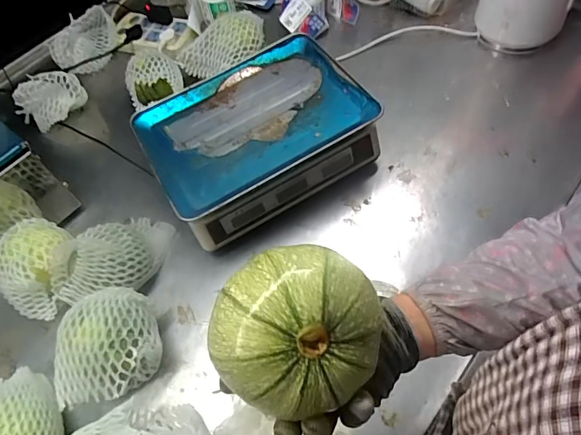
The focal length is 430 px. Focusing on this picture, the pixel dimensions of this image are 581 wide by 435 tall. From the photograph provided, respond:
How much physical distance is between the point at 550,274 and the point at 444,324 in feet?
0.315

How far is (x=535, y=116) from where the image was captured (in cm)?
74.2

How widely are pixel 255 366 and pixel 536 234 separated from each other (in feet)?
0.890

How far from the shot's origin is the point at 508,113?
74.8 centimetres

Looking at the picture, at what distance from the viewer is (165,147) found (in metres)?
0.635

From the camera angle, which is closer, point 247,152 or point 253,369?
point 253,369

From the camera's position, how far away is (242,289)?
269mm

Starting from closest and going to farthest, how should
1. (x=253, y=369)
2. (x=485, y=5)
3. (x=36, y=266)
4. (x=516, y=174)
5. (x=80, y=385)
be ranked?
(x=253, y=369) < (x=80, y=385) < (x=36, y=266) < (x=516, y=174) < (x=485, y=5)

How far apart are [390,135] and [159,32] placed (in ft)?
1.776

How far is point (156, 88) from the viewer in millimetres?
767

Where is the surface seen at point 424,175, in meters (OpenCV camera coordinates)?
(0.213, -0.067, 0.679)

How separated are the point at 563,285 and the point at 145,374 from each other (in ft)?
1.559

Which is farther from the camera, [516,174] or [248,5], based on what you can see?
[248,5]

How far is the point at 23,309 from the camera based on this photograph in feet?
1.931

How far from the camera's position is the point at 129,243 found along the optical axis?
590mm

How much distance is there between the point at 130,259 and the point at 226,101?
0.283 m

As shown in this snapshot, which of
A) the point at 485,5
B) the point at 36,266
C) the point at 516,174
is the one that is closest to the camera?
the point at 36,266

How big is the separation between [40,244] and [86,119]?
0.347 meters

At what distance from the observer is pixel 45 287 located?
0.578 metres

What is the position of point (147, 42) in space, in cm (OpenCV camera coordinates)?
(-29.9, -36.5, 89.1)

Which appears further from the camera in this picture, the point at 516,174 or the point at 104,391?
the point at 516,174

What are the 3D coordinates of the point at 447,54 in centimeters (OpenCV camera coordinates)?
(30.2, -31.4, 82.0)

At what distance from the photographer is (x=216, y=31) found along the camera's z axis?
0.790 meters
